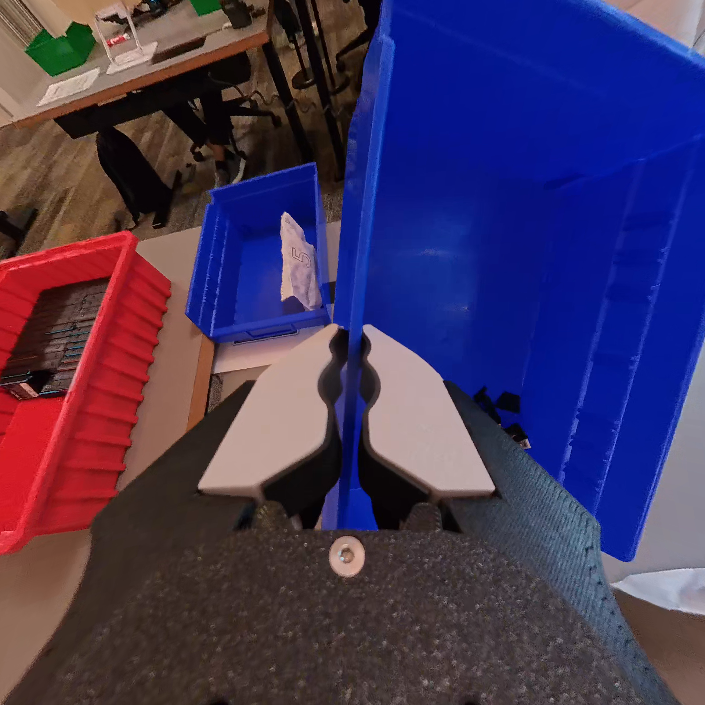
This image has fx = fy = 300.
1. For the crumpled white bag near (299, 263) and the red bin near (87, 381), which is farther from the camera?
The crumpled white bag
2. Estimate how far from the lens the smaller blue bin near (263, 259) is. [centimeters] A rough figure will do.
Approx. 60cm
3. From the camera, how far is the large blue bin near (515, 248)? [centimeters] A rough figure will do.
Approx. 24cm
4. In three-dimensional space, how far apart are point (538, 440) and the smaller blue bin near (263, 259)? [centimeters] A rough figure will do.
Approx. 55cm
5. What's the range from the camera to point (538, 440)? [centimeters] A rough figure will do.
Approx. 25cm
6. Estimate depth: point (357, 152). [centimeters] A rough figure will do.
Approx. 14cm
